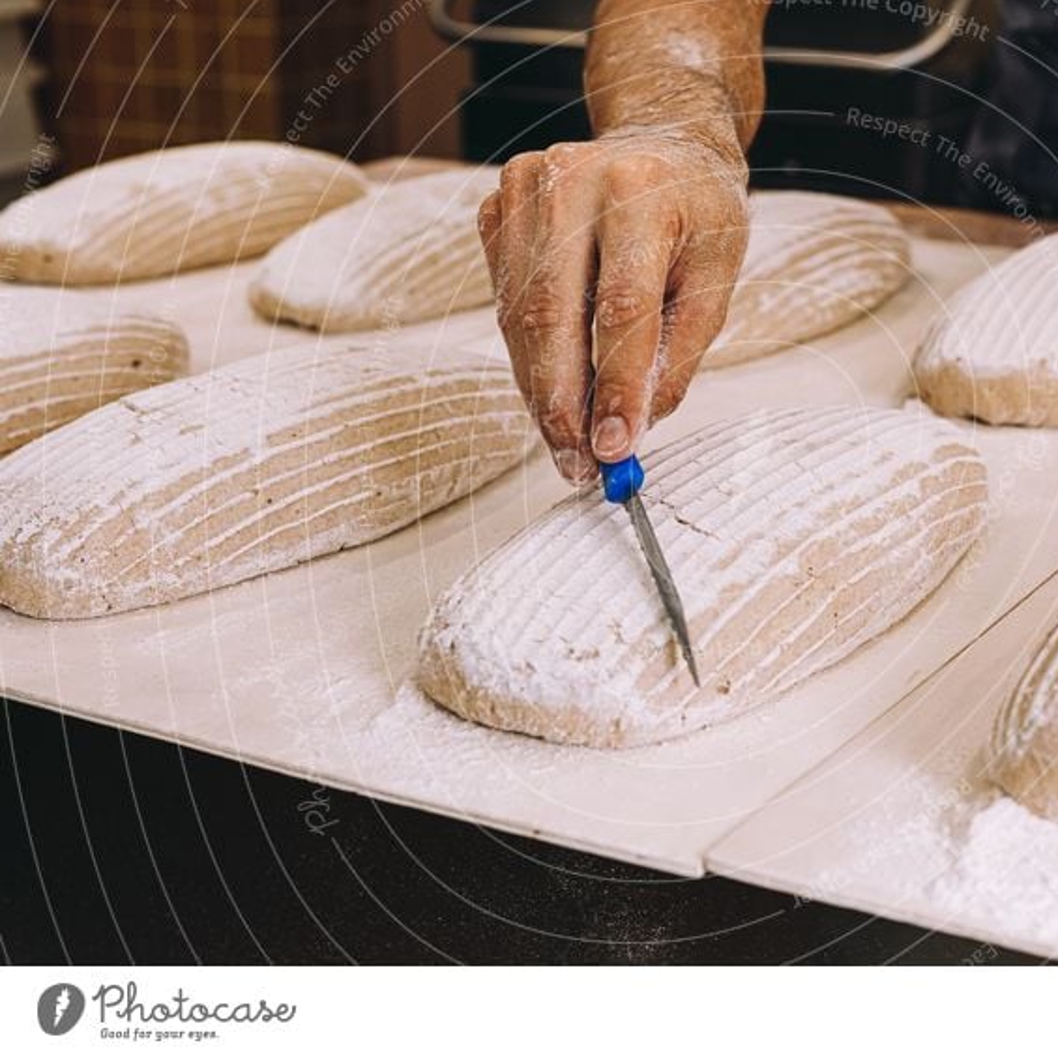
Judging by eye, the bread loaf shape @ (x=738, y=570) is 114.1 centimeters from the camera.
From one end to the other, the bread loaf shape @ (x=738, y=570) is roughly 25.9 centimeters.
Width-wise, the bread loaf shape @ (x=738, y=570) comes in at 11.8 centimeters.
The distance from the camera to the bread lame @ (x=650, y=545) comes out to 112.2 centimeters.
